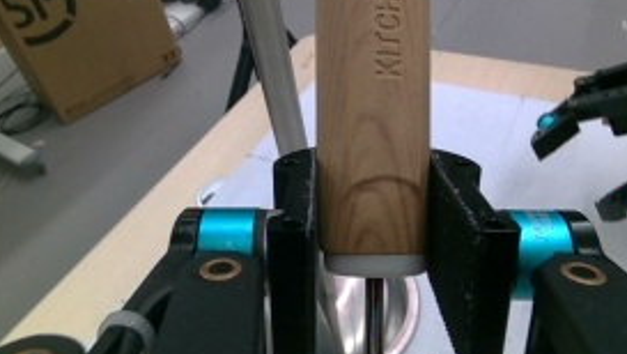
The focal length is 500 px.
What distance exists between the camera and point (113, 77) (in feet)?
5.874

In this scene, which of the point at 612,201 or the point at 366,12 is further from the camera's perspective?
the point at 612,201

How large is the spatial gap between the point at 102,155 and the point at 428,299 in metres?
1.429

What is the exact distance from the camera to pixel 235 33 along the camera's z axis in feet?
6.838

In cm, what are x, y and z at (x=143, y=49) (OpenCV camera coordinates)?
(-62.0, -46.6, 182.3)

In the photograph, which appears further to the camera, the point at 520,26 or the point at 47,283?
the point at 520,26

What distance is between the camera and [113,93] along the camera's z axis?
1.816 metres

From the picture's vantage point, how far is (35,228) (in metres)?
1.393

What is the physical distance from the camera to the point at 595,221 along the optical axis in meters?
0.426

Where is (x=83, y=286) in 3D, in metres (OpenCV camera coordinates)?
(-0.209, 0.100, 0.460)

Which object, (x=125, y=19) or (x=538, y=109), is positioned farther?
(x=125, y=19)

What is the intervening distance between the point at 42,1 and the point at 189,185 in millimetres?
1322

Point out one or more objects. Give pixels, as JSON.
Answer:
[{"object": "strainer", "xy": [373, 109]}]

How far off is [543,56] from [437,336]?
1572 millimetres

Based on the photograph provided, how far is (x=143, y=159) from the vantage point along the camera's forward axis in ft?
5.079

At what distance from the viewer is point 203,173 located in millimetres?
551

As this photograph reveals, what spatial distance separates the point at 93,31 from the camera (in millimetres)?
1671

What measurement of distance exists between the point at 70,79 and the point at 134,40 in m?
0.259
